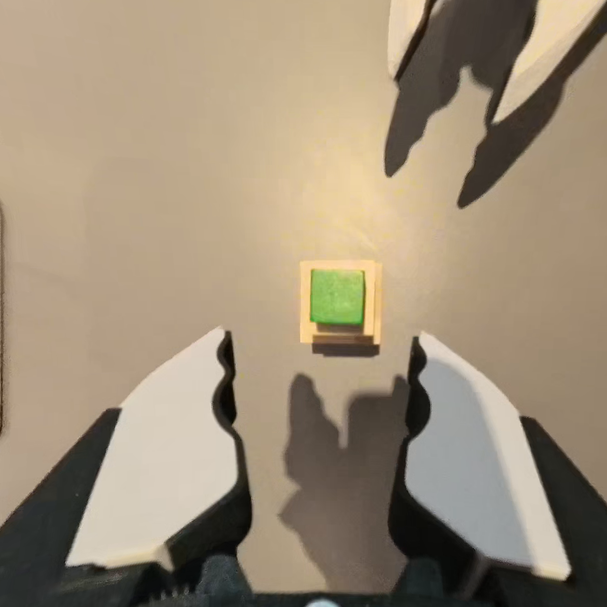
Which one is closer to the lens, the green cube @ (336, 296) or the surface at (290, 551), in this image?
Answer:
That would be the green cube @ (336, 296).
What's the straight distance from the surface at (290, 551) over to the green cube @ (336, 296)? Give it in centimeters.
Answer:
Around 23.7 centimeters.
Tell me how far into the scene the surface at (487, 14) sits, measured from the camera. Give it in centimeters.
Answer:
Close to 28.2 centimeters.
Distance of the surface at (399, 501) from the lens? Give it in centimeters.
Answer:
Roughly 6.7 centimeters.
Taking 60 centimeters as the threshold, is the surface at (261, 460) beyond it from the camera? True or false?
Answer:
False.
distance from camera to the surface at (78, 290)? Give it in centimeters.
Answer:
Roughly 32.5 centimeters from the viewpoint.
